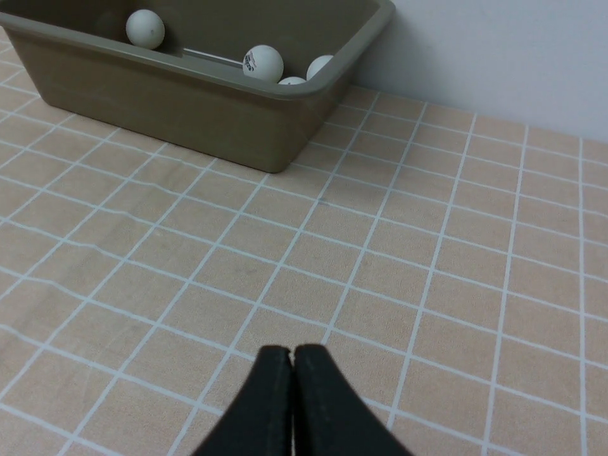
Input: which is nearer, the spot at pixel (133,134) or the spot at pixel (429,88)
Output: the spot at pixel (133,134)
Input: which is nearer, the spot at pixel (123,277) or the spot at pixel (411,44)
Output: the spot at pixel (123,277)
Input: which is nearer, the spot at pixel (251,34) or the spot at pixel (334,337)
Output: the spot at pixel (334,337)
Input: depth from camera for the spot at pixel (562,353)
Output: 351 mm
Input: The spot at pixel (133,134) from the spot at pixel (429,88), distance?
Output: 292 mm
